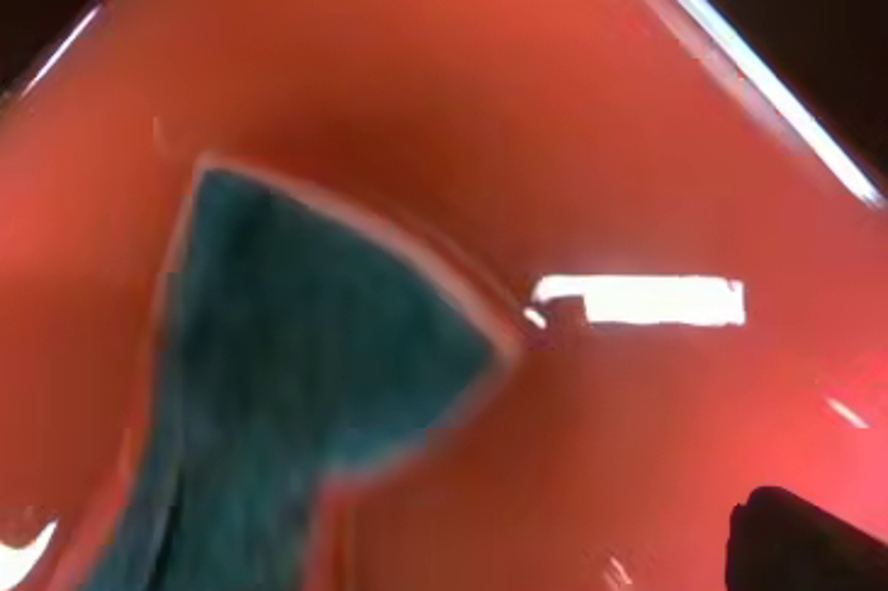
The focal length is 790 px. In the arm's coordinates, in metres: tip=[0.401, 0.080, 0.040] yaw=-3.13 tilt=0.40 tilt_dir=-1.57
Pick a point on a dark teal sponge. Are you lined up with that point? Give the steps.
Dark teal sponge: pixel (300, 387)
Spot straight below the gripper: (344, 438)
Error right in the image ≈ -0.008 m
Error up in the image ≈ 0.008 m
Image right, in the arm's axes = (cos(yaw), sin(yaw)) = (cos(-3.13), sin(-3.13)) = (-1.000, -0.012)
Image up, in the arm's axes = (-sin(yaw), cos(yaw)) = (0.012, -1.000)
Move = error right · image right + error up · image up = -0.008 · (-1.000, -0.012) + 0.008 · (0.012, -1.000) = (0.008, -0.008) m
Target = tip + move = (0.401, 0.080) + (0.008, -0.008) = (0.409, 0.072) m
Distance to move = √(0.008² + (-0.008)²) = 0.011 m
Lined up (within 0.02 m)? 0.011 < 0.02, so yes
